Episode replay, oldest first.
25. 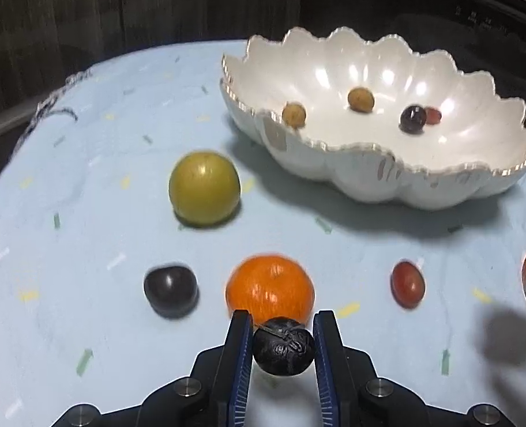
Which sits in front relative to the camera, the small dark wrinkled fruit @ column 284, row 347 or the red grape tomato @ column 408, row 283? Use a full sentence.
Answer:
Checking the small dark wrinkled fruit @ column 284, row 347 against the red grape tomato @ column 408, row 283, the one with less depth is the small dark wrinkled fruit.
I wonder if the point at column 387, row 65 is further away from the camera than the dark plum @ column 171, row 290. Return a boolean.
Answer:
True
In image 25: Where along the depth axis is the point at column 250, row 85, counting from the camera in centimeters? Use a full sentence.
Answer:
The picture puts the point at column 250, row 85 at a depth of 31.5 centimetres.
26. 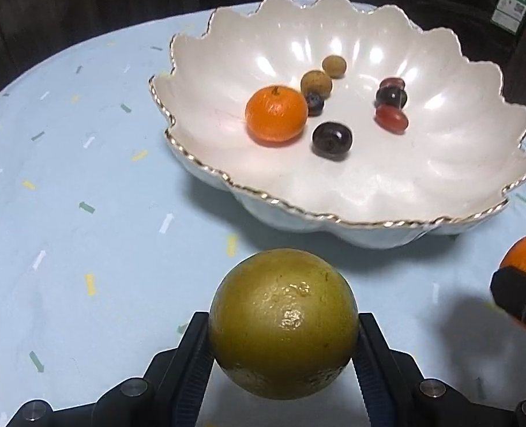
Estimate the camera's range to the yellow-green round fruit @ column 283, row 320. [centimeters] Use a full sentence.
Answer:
Measured from the camera, the yellow-green round fruit @ column 283, row 320 is 8.8 centimetres away.
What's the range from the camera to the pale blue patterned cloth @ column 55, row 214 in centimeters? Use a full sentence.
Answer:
The pale blue patterned cloth @ column 55, row 214 lies at roughly 23.5 centimetres from the camera.
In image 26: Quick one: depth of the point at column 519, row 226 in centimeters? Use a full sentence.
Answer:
Along the camera's viewing axis, the point at column 519, row 226 is 23.5 centimetres out.
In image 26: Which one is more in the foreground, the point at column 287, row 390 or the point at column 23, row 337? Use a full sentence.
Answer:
Between the point at column 287, row 390 and the point at column 23, row 337, the lens is nearest to the point at column 287, row 390.
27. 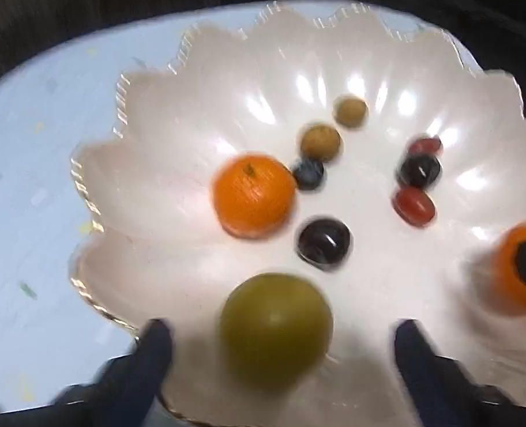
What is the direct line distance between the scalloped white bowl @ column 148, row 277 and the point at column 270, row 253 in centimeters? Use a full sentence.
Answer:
Going straight from the scalloped white bowl @ column 148, row 277 to the point at column 270, row 253 covers 7.1 centimetres.
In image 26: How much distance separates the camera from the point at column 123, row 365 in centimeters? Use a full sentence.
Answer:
From the lens, the point at column 123, row 365 is about 17.8 centimetres away.
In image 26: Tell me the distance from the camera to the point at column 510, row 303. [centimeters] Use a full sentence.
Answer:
In camera coordinates, the point at column 510, row 303 has a depth of 11.4 centimetres.
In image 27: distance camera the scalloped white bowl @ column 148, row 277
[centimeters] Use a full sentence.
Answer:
The depth of the scalloped white bowl @ column 148, row 277 is 16.2 centimetres.
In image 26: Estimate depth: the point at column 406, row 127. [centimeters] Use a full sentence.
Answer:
The point at column 406, row 127 lies at roughly 27.3 centimetres from the camera.
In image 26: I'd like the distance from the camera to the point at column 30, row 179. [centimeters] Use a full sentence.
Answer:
Relative to the camera, the point at column 30, row 179 sits at a depth of 25.4 centimetres.
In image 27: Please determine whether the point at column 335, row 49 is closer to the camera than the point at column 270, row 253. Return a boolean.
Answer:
False
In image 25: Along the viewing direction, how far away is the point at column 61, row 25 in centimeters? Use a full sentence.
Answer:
The distance between the lens and the point at column 61, row 25 is 46.4 centimetres.
